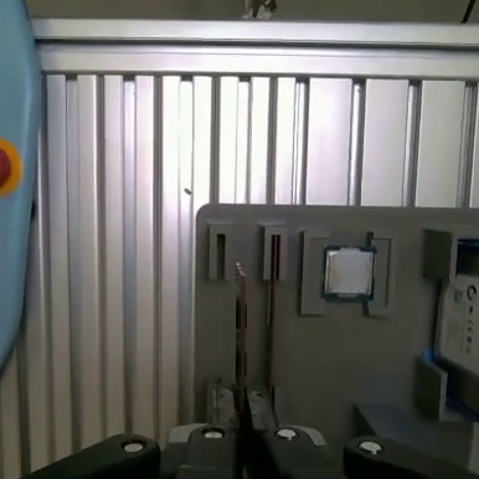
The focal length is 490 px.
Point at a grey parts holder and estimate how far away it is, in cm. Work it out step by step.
Pixel: (339, 355)
Opposite edges: (339, 439), (343, 207)
Apparent size = √((343 - 339)² + (439 - 207)²) = 232 px
Real size ≈ 16.9 cm
Distance from the camera = focal length · real size / apparent size = 490 · 16.9 / 232 = 35.7 cm
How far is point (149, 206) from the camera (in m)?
0.347
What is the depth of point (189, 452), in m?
0.107
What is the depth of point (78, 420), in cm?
36.5
